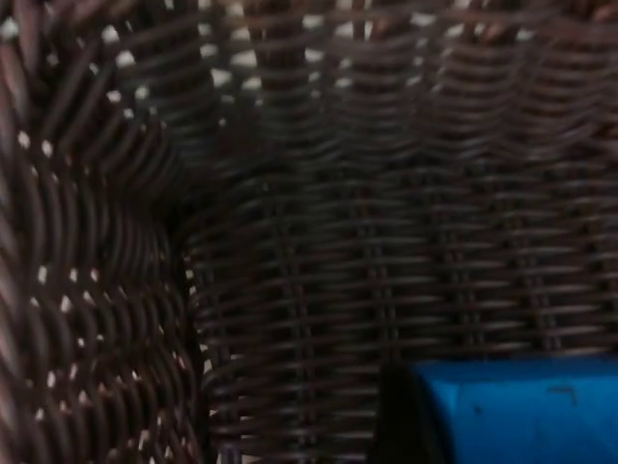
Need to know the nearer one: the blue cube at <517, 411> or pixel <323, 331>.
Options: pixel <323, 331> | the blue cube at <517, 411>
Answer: the blue cube at <517, 411>
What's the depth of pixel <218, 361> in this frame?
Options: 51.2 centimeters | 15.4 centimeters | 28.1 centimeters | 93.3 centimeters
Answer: 15.4 centimeters
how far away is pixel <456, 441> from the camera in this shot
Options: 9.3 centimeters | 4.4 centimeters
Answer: 9.3 centimeters
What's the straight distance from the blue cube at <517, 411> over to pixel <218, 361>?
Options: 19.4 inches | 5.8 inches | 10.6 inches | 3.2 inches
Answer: 3.2 inches
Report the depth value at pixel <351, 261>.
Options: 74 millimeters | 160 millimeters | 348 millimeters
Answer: 160 millimeters
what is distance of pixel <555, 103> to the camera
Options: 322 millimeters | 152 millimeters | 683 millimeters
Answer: 152 millimeters
